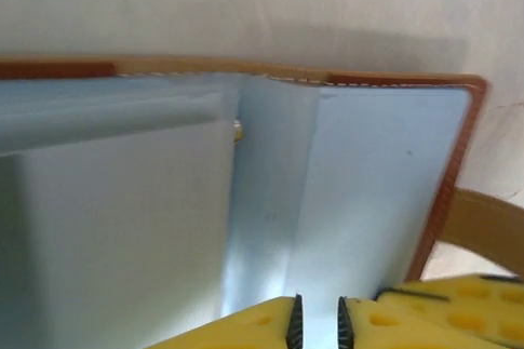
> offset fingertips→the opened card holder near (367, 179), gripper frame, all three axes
Travel 0.5 inches right, 0.9 inches up and 0.9 inches forward.
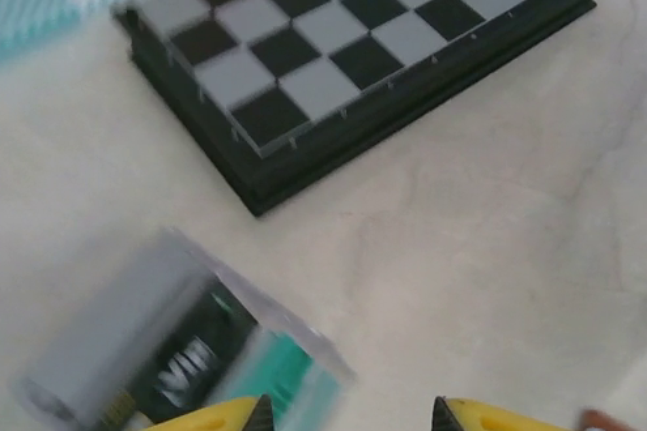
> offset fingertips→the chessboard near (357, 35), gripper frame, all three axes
Travel 0.2 inches right, 1.5 inches up and 12.4 inches forward.
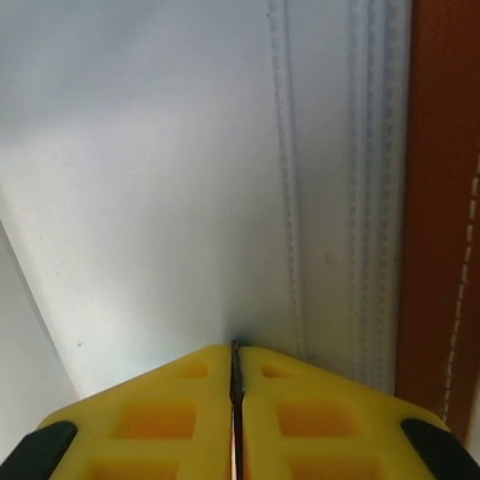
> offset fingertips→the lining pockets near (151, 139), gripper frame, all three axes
Travel 0.5 inches left, 1.9 inches up and 0.0 inches forward.
